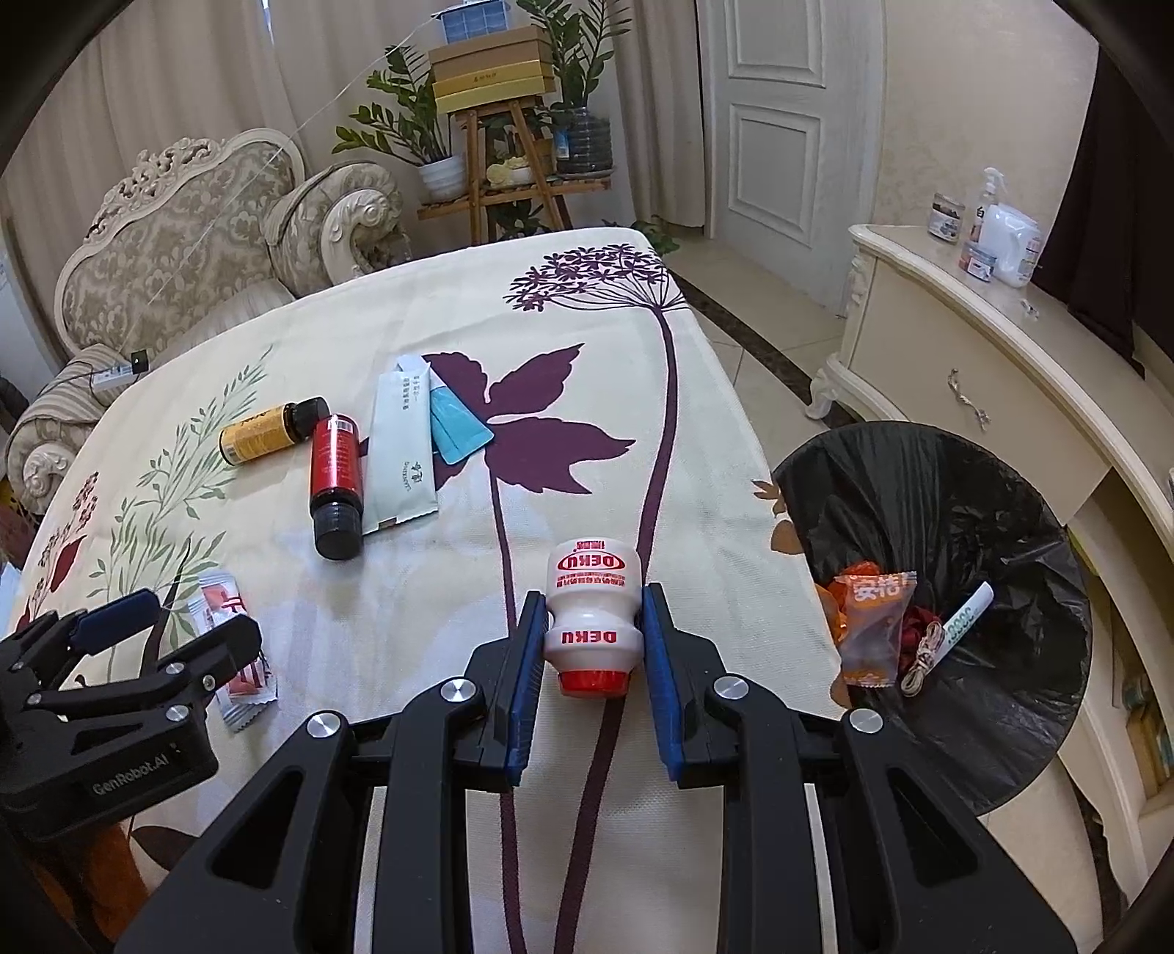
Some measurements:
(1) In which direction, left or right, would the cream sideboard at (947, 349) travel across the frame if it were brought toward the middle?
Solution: left
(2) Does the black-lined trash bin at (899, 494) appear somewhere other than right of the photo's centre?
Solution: no
